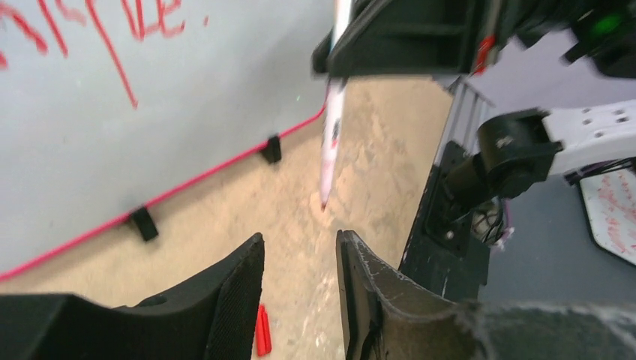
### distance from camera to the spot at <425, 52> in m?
0.18

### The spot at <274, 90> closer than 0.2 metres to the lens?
no

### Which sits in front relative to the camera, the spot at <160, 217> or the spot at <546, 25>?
spot at <546, 25>

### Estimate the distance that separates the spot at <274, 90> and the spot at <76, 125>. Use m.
0.17

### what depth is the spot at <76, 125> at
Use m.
0.20

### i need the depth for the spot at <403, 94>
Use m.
0.55

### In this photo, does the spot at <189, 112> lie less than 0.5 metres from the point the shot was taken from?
yes

